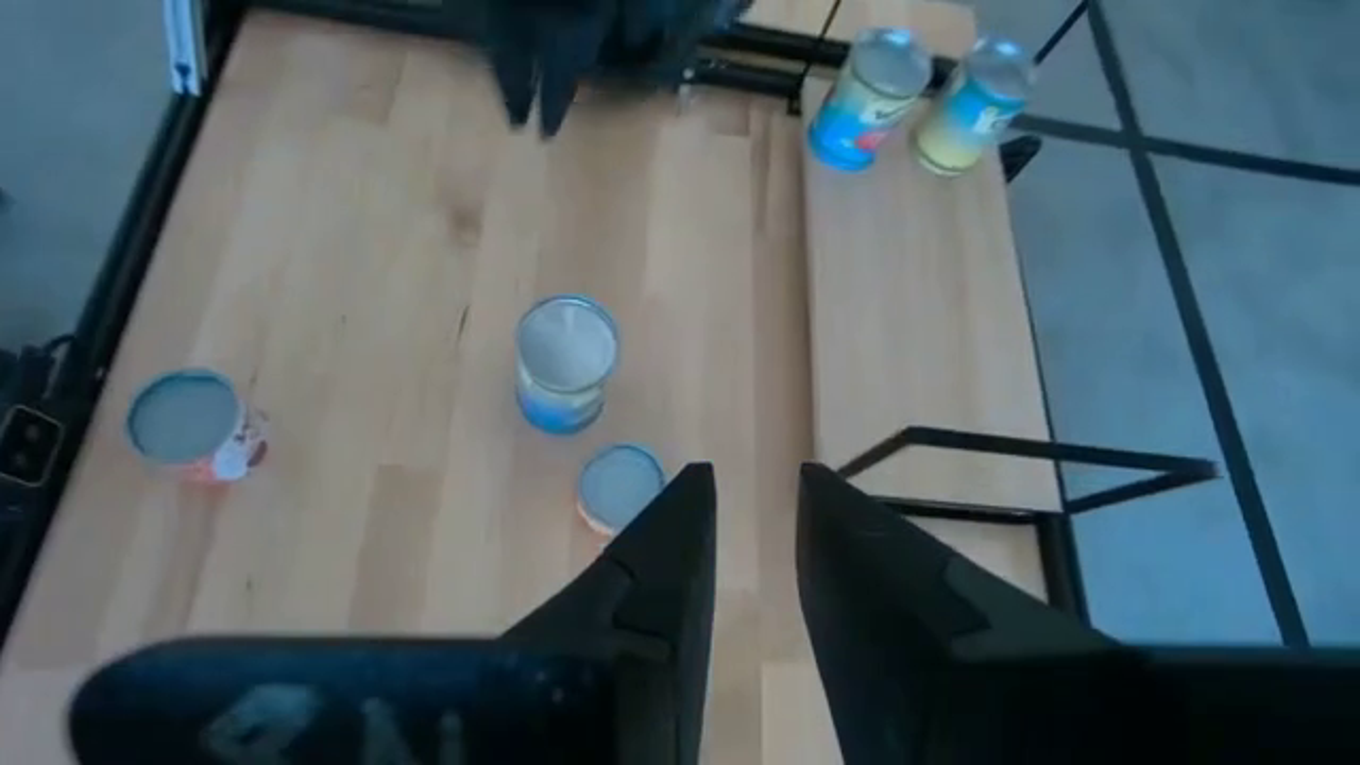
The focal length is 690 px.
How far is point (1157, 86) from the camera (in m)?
2.268
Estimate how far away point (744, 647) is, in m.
0.490
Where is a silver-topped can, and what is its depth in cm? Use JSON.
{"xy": [989, 88], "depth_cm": 55.3}
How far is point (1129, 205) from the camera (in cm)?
201.5
